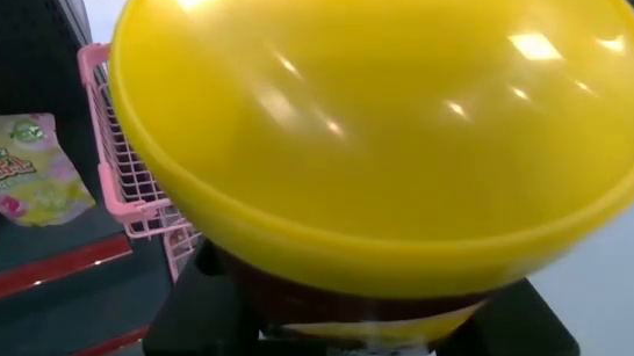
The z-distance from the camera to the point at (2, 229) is 0.617 meters.
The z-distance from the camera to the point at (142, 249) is 1.012 meters.
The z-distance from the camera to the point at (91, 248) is 0.635 meters.
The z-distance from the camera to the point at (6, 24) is 0.567 meters.
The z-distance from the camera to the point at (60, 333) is 0.903 meters.
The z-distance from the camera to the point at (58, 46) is 0.628 meters.
